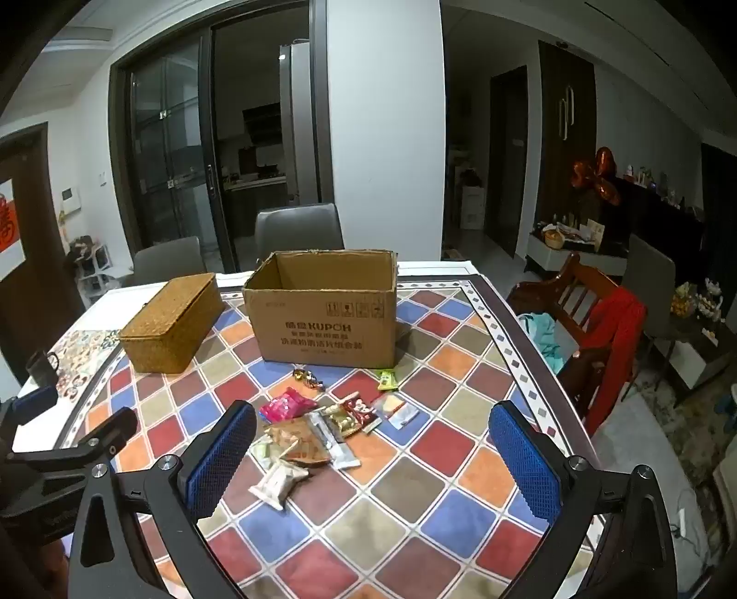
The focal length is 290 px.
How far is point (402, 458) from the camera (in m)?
0.330
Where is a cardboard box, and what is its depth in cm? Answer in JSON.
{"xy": [313, 306], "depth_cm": 40.1}
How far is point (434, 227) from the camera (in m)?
1.532
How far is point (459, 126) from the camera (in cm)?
316.0
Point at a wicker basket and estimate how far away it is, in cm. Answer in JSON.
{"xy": [162, 337], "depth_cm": 41.1}
